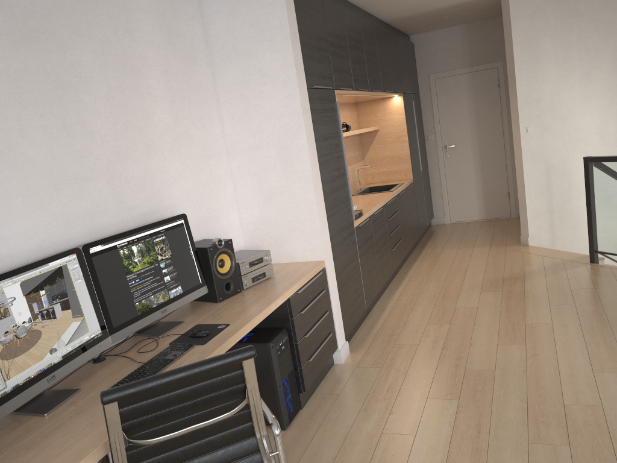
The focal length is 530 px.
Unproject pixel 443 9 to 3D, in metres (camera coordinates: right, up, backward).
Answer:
(1.49, 2.45, -5.90)

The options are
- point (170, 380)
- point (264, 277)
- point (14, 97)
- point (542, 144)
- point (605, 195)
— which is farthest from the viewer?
point (542, 144)

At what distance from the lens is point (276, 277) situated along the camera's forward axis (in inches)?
133

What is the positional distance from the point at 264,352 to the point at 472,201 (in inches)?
216

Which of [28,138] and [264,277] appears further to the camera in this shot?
[264,277]

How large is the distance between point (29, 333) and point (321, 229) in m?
2.00

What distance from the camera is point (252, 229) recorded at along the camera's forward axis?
3769mm

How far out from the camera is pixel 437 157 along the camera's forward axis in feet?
25.2

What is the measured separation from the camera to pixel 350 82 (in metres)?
4.50

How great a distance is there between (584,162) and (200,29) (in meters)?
3.57

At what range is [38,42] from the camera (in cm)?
231

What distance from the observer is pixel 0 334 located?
6.14 ft

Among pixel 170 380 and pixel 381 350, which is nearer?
pixel 170 380

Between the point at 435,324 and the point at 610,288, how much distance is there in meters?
1.49

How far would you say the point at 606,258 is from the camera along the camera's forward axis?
256 inches

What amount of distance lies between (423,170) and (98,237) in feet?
18.1

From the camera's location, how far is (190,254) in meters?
2.92

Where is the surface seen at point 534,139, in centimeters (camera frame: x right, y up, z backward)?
(247, 100, -584)

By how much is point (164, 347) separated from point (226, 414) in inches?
34.9

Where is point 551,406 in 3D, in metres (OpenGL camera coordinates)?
(1.29, -0.93, -2.83)

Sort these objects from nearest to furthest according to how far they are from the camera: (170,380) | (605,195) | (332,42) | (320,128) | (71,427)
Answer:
(170,380) < (71,427) < (320,128) < (332,42) < (605,195)

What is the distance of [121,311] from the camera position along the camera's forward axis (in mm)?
2453

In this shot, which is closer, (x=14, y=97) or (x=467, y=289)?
(x=14, y=97)
